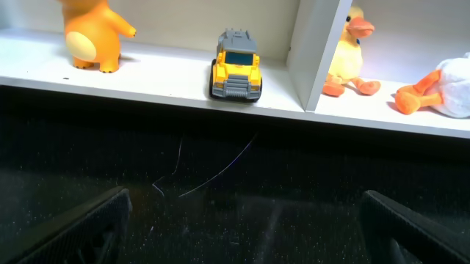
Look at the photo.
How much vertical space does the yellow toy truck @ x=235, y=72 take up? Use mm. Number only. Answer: 71
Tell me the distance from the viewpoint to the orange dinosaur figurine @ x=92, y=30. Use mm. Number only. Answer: 291
